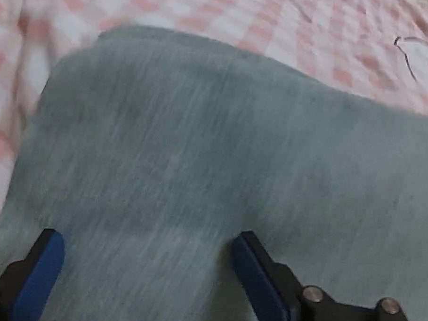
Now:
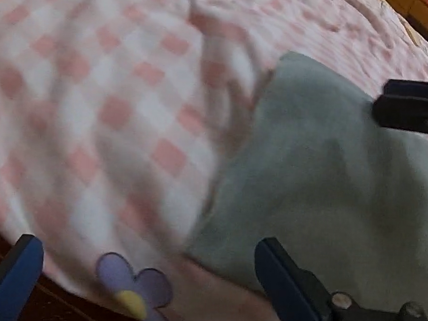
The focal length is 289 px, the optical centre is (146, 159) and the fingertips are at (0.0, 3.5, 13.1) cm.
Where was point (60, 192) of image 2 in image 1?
out of view
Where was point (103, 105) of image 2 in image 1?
out of view
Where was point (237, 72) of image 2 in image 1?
[27, 79]
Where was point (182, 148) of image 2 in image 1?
out of view
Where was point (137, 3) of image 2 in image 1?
out of view
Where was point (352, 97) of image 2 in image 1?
[202, 64]
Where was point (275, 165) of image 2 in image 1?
[57, 187]
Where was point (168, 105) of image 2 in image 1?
out of view
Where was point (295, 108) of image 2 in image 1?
[83, 107]
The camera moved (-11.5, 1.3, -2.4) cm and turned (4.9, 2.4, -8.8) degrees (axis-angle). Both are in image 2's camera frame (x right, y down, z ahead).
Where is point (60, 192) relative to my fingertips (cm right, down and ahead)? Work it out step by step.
In image 1: out of view, so can't triangulate
Estimated depth ≈ 13.8 cm
Right of the camera = (x - centre x) · depth / focal length = (60 - 146) · 13.8 / 289 = -4.1 cm
Down from the camera = (y - centre y) · depth / focal length = (192 - 159) · 13.8 / 289 = 1.6 cm
Offset = (right, down, depth) - fingertips = (-4.1, 1.6, 13.8) - (0.0, 3.5, 13.1) = (-4.1, -1.9, 0.7) cm
Between the fingers? maybe
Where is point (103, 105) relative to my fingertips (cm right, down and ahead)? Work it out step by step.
In image 1: out of view, so can't triangulate
Estimated depth ≈ 15.5 cm
Right of the camera = (x - centre x) · depth / focal length = (103 - 146) · 15.5 / 289 = -2.3 cm
Down from the camera = (y - centre y) · depth / focal length = (105 - 159) · 15.5 / 289 = -2.9 cm
Offset = (right, down, depth) - fingertips = (-2.3, -2.9, 15.5) - (0.0, 3.5, 13.1) = (-2.3, -6.4, 2.4) cm
Between the fingers? no
